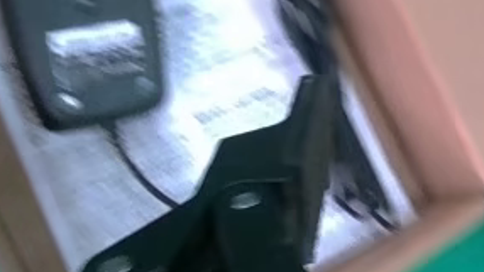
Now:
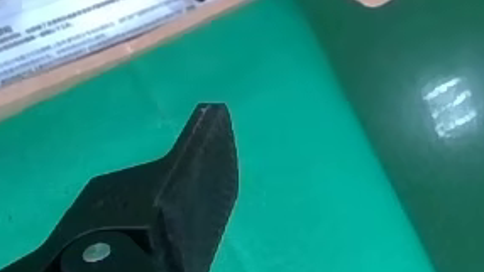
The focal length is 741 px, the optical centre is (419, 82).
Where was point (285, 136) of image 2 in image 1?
out of view
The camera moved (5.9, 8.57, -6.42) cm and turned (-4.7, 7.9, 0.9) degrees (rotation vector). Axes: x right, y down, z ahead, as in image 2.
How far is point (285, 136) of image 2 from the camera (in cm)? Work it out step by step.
Match in image 1: out of view, so can't triangulate
Estimated depth ≈ 44.1 cm
